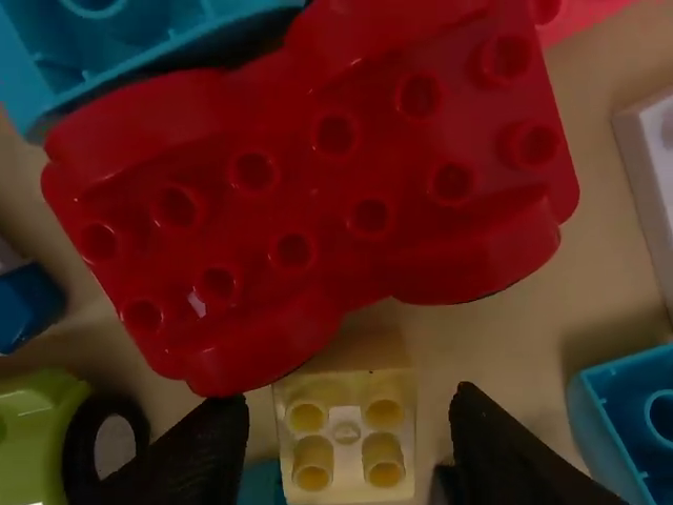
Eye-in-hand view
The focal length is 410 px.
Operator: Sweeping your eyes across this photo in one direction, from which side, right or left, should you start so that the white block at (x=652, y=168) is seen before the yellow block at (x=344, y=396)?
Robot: right
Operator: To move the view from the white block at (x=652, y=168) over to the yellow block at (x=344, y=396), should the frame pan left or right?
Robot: left
